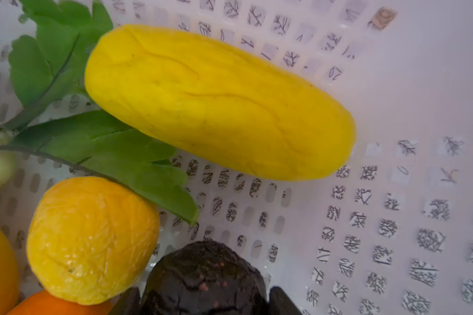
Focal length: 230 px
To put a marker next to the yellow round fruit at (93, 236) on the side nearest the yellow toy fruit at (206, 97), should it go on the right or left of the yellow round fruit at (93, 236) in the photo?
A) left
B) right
B) right
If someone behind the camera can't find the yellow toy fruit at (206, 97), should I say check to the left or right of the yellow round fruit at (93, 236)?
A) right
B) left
A) right
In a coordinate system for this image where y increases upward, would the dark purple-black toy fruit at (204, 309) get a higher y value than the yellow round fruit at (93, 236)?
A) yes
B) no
B) no
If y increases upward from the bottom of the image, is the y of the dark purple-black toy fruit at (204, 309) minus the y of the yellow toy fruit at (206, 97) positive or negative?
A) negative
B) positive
A) negative
